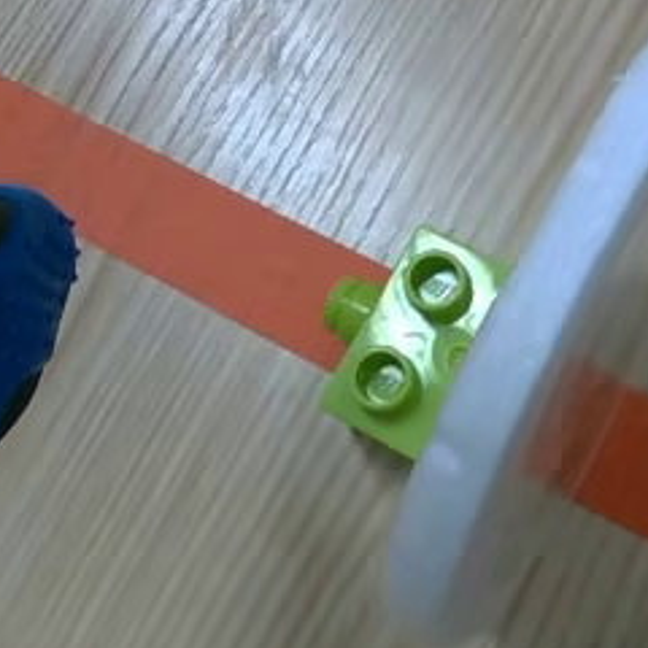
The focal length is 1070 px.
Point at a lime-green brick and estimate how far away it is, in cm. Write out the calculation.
Location: (411, 344)
Edges: (351, 430), (441, 236)
Apparent size = sqrt((441 - 351)^2 + (430 - 236)^2) = 214 px
True size: about 3.3 cm
Depth = focal length * true size / apparent size = 1070 * 3.3 / 214 = 16.5 cm
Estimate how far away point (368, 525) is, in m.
0.17
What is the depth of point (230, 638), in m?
0.17
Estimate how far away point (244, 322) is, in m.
0.18
